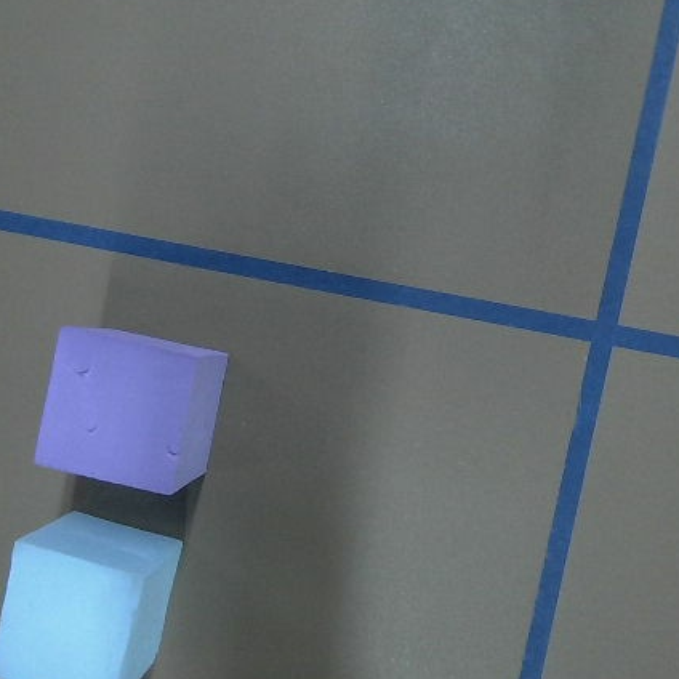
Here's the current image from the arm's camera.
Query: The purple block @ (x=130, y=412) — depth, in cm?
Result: Estimated at 30.9 cm.
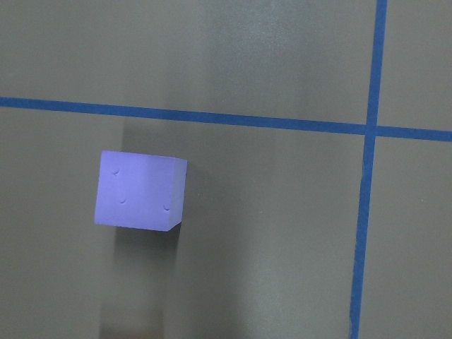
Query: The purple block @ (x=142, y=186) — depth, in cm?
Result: Estimated at 26.3 cm.
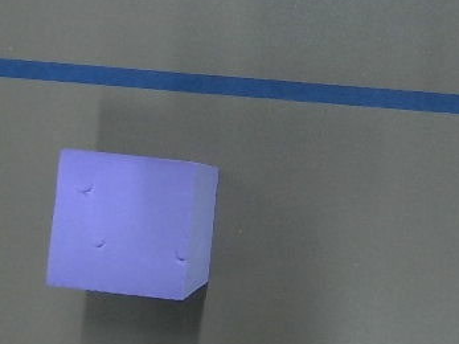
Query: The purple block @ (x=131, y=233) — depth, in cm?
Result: Estimated at 26.4 cm.
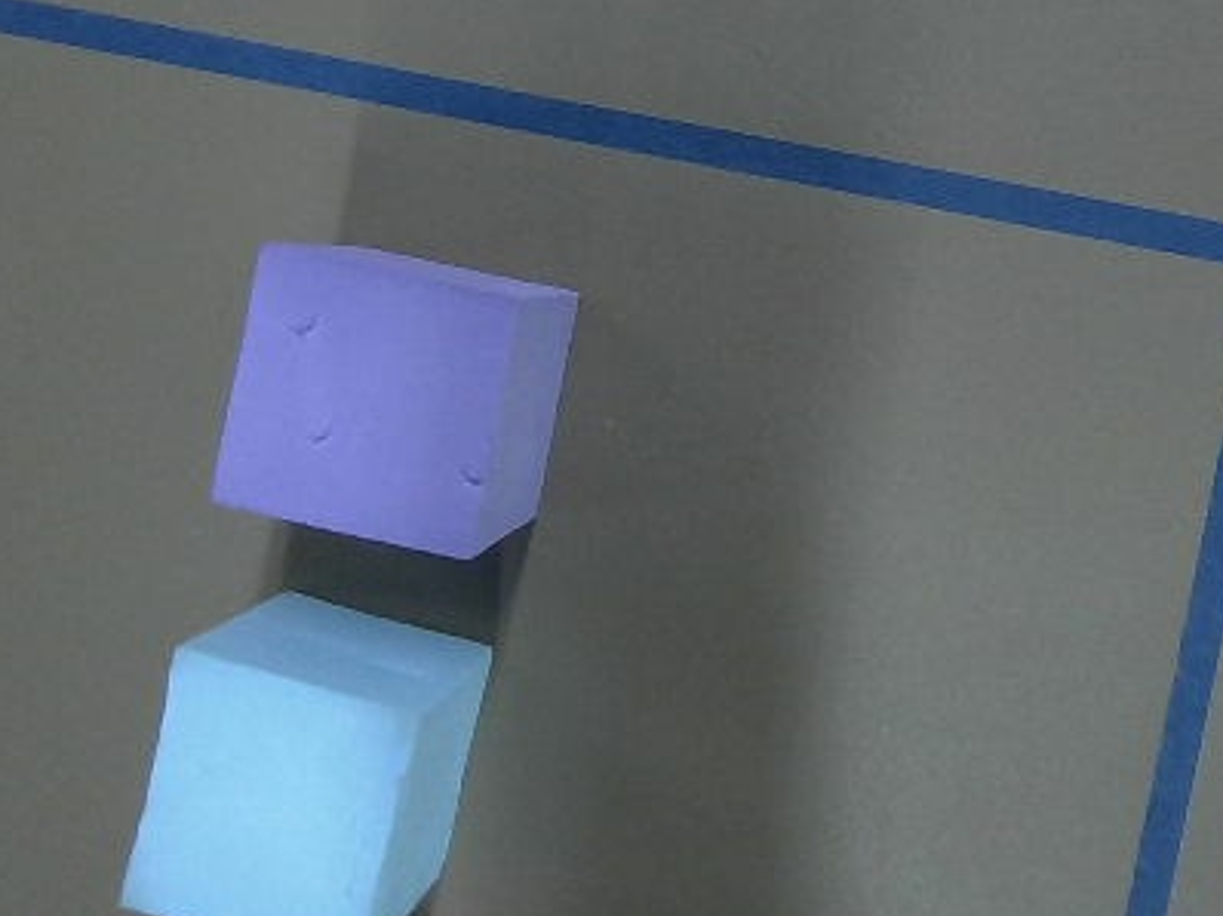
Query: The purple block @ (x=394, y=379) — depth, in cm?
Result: Estimated at 31.5 cm.
